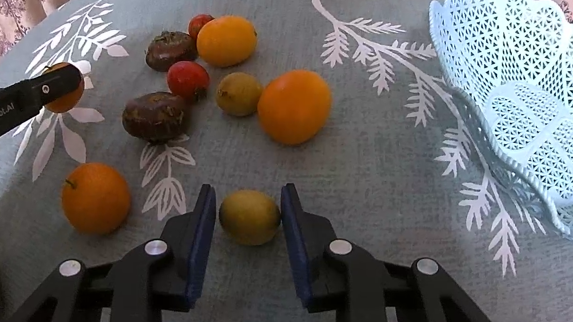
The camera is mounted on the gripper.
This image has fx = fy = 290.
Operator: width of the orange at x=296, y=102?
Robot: 0.041 metres
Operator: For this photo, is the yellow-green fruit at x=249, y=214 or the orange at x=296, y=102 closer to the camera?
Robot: The yellow-green fruit
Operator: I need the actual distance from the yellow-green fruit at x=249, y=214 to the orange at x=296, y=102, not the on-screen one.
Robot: 0.061 metres
